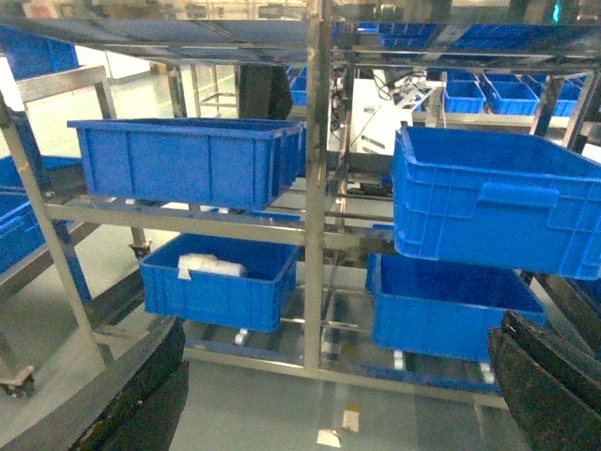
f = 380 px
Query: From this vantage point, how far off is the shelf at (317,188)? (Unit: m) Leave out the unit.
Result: 0.746
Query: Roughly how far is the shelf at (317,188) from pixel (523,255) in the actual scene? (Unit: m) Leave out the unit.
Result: 0.376
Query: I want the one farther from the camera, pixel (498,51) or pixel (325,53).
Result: pixel (498,51)
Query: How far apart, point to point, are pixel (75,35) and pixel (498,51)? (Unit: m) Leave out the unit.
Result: 0.927
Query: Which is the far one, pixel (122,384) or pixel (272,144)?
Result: pixel (272,144)
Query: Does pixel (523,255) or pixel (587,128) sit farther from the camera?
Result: pixel (587,128)
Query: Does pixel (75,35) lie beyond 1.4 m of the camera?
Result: no
